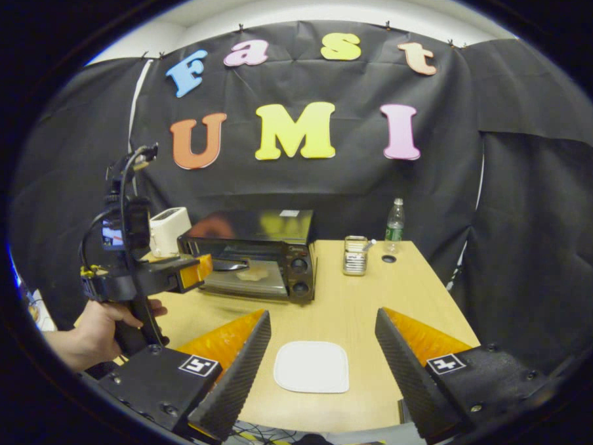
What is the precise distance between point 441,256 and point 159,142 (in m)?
1.64

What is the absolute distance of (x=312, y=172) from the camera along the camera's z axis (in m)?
0.90

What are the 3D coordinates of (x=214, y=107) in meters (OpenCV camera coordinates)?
(-0.404, -0.614, 0.816)

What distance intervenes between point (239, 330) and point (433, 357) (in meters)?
0.11

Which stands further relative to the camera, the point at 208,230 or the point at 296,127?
the point at 296,127

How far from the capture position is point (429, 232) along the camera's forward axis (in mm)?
929

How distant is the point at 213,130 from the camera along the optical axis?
0.85 meters

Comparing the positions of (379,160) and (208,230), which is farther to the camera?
(379,160)

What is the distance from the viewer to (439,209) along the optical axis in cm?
88.1

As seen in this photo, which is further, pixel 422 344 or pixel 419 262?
pixel 419 262

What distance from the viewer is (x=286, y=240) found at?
1.477 ft

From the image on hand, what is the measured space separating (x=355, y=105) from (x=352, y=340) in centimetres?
99.1

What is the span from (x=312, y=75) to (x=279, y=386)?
1.22 m

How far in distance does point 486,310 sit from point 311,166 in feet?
3.78

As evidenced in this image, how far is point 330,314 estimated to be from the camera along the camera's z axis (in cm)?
44.9

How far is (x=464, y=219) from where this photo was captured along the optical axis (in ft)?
2.85

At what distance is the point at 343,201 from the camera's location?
2.995 ft

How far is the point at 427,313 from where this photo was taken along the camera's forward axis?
1.326 feet

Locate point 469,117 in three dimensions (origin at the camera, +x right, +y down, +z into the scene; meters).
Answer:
(0.874, -0.653, 0.695)

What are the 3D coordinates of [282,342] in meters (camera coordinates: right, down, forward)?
(-0.036, 0.279, 0.375)

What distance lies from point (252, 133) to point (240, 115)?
12.3 cm

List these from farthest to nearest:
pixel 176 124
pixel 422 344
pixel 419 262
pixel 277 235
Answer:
pixel 176 124 → pixel 419 262 → pixel 277 235 → pixel 422 344

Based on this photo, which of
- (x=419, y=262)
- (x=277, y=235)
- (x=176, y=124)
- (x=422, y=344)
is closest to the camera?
(x=422, y=344)
